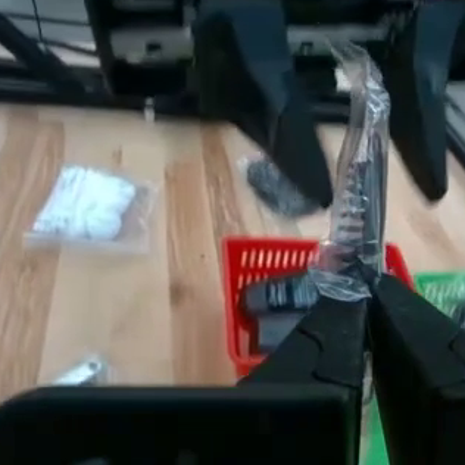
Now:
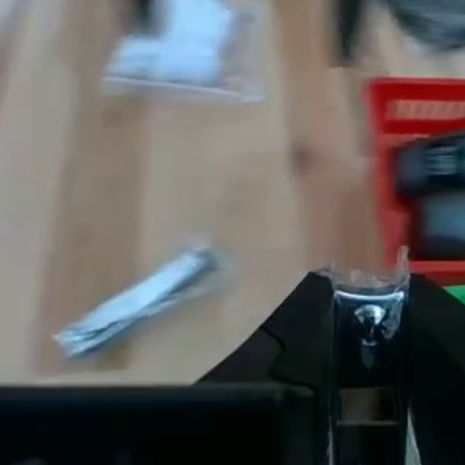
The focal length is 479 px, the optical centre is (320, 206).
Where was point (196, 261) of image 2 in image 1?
[91, 370]
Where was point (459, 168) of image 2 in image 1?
[290, 299]
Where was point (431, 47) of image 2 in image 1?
[280, 215]
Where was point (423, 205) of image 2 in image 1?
[263, 325]
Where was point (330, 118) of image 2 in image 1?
[202, 265]
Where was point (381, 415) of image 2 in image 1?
moved
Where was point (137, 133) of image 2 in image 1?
[48, 276]
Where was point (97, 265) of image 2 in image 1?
[5, 378]
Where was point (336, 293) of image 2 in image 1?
on the gripper
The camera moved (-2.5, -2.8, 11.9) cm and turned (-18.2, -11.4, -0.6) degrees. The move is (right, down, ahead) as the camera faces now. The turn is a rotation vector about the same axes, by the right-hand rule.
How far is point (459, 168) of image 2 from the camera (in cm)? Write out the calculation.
In image 1: (290, 299)
Lens distortion: small
Corrected for the turn = (290, 299) rotated by (18.2, 11.4, 0.6) degrees = (386, 145)
Parallax in x = 386 - 459 = -73 px
Pixels from centre = 386 - 320 = 66 px
Depth = (focal length * move right - pixels from centre * move ahead) / parallax = (479 * (-2.5) - 66 * 11.9) / (-73) = (-1197.5 - 785.4) / (-73) = -1982.9 / (-73) = 27.2 cm
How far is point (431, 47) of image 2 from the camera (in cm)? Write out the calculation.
In image 1: (280, 215)
Lens distortion: small
Corrected for the turn = (280, 215) rotated by (18.2, 11.4, 0.6) degrees = (378, 58)
Parallax in x = 378 - 431 = -53 px
Pixels from centre = 378 - 320 = 58 px
Depth = (focal length * move right - pixels from centre * move ahead) / parallax = (479 * (-2.5) - 58 * 11.9) / (-53) = (-1197.5 - 690.2) / (-53) = -1887.7 / (-53) = 35.6 cm
